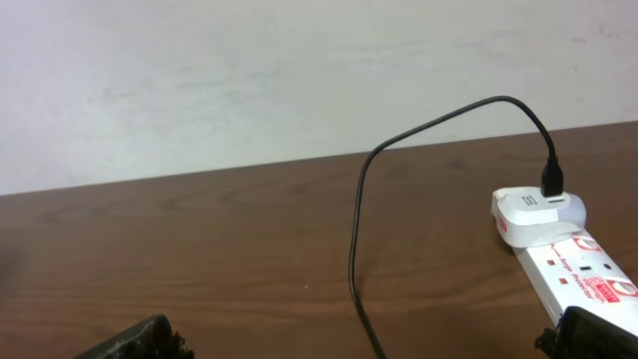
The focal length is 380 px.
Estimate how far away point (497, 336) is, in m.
0.282
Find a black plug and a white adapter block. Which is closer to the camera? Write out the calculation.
Black plug: at (552, 177), depth ~ 33.2 cm
White adapter block: at (576, 276), depth ~ 29.7 cm
Comparison: 29.7 < 33.2
Answer: white adapter block
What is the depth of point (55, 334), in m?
0.364
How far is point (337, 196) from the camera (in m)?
0.506
